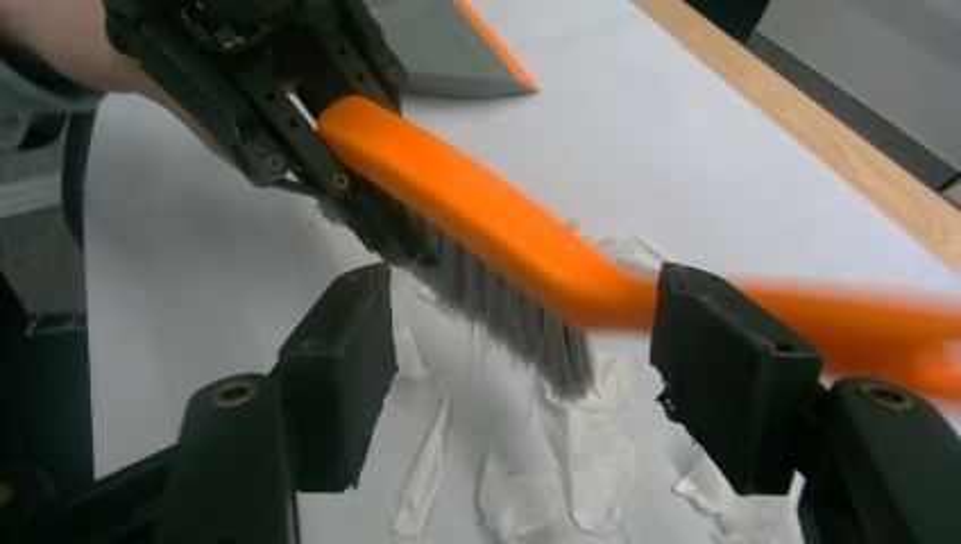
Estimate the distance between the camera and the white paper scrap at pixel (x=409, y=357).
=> It's 10.0 in away.
